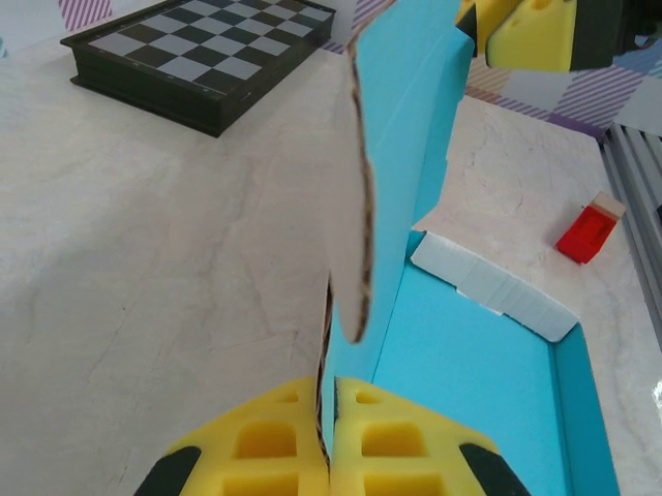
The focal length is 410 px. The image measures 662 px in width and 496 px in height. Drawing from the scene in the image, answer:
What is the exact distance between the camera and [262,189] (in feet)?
1.231

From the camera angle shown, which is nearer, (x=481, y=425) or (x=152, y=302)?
(x=481, y=425)

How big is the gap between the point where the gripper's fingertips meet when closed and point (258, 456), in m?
0.025

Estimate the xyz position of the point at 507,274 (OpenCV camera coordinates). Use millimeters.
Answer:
(128, 18, 285)

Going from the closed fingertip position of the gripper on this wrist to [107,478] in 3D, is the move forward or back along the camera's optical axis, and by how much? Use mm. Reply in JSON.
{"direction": "forward", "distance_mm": 111}

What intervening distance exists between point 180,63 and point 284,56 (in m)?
0.132

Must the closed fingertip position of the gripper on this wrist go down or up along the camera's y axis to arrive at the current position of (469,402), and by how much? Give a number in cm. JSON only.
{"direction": "down", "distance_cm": 5.9}

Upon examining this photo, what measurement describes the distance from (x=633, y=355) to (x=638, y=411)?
0.167ft

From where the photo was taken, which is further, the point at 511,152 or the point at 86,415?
the point at 511,152

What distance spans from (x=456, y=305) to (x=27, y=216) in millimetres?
330

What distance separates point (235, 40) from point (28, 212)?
30.9 centimetres

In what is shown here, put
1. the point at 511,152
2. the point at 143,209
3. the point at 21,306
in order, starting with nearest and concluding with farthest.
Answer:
1. the point at 21,306
2. the point at 143,209
3. the point at 511,152

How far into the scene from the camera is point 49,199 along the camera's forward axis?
32.1 cm

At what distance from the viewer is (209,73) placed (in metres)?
0.421

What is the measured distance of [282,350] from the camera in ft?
0.884

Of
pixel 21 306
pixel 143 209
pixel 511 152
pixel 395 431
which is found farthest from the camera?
pixel 511 152

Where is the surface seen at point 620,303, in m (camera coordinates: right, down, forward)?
(0.261, 0.048, 0.355)

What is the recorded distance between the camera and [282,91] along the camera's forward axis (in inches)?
19.93

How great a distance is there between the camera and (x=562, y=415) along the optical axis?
0.843ft

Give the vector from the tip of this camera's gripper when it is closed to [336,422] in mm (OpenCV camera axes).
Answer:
(1, -5, -23)

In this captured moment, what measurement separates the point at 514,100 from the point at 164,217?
1.917 ft

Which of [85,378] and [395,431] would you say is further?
[85,378]

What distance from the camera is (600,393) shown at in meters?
0.290

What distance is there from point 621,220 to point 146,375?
0.493 m

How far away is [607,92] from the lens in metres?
0.605

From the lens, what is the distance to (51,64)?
45.2cm

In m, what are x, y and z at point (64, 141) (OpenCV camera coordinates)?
(-0.241, -0.100, 0.371)
